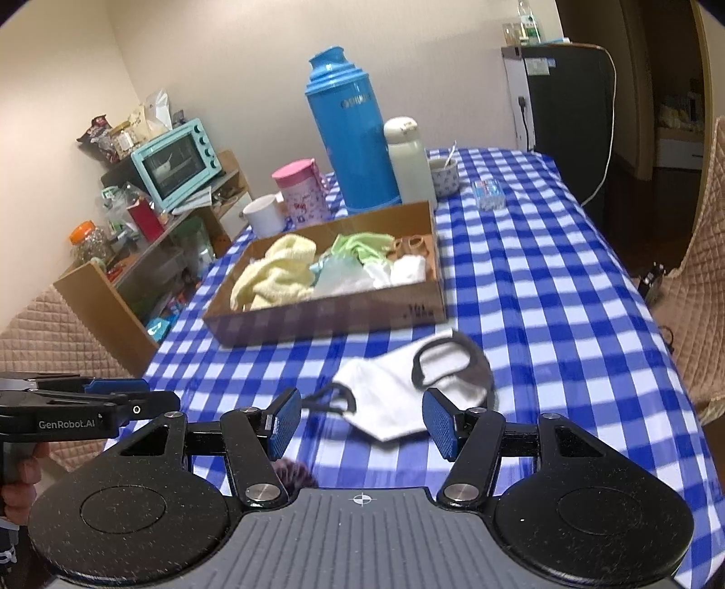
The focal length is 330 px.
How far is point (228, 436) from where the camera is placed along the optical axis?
7.9 cm

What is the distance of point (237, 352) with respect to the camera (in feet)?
1.58

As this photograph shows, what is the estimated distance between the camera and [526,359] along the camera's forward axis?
32.8 cm

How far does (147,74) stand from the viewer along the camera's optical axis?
1078 mm

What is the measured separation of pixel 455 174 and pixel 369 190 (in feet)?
0.58

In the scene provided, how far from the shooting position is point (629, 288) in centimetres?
35.0

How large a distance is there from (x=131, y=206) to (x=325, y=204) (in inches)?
29.51

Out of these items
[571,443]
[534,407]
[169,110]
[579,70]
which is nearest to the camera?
[571,443]

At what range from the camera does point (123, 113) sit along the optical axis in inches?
43.61

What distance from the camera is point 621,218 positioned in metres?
1.60

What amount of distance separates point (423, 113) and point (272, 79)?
24.85 inches

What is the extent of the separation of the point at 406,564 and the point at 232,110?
160.5 cm

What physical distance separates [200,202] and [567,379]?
127.6 centimetres

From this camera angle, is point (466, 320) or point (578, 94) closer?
point (466, 320)

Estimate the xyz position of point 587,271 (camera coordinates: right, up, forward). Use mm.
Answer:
(311, 59, 390)

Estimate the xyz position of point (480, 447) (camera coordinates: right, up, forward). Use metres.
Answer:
(0.029, -0.032, 0.074)

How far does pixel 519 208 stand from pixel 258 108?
1.20 m

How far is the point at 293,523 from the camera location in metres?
0.05

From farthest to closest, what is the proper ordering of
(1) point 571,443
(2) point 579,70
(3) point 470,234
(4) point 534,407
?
1. (2) point 579,70
2. (3) point 470,234
3. (4) point 534,407
4. (1) point 571,443

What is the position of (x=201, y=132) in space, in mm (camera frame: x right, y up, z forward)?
(-713, 807, 1237)

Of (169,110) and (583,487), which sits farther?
(169,110)

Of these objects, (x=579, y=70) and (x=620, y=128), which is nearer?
(x=579, y=70)

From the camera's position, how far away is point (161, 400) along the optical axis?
193 mm
